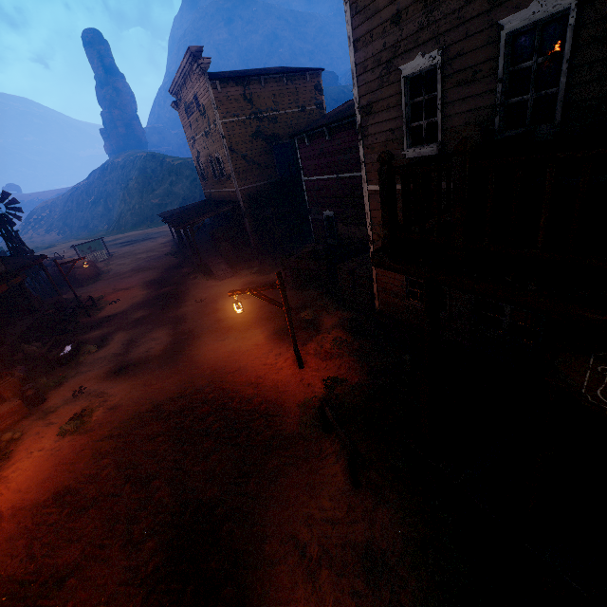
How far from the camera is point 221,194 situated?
24.0 metres

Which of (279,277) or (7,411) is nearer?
(279,277)

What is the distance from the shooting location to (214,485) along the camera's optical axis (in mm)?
6828

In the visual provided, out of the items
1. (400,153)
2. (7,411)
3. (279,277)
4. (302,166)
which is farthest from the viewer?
(302,166)

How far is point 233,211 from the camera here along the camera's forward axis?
22.8 m

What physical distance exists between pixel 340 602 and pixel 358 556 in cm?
67

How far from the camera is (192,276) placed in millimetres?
21578

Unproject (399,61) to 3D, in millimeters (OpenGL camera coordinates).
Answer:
(1963, 4940, -6188)

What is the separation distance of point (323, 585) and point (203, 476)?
3.50 meters

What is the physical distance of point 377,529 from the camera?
213 inches

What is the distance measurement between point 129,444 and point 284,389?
14.8ft

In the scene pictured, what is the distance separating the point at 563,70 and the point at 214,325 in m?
13.2

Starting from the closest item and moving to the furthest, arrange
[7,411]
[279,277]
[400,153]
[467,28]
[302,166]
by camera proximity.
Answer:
[467,28], [400,153], [279,277], [7,411], [302,166]

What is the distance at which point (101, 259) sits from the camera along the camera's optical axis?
34562 mm

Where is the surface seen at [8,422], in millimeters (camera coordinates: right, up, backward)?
(-9856, -3971, -10125)

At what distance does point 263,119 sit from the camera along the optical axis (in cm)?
2000

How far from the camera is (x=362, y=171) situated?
27.0 feet

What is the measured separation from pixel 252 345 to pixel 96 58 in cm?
10197

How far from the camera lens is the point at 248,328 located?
43.1 feet

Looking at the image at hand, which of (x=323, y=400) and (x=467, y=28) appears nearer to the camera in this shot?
(x=467, y=28)

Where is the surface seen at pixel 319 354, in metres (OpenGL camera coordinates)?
(0.54, -1.75, -10.48)

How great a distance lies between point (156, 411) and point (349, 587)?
23.5 feet
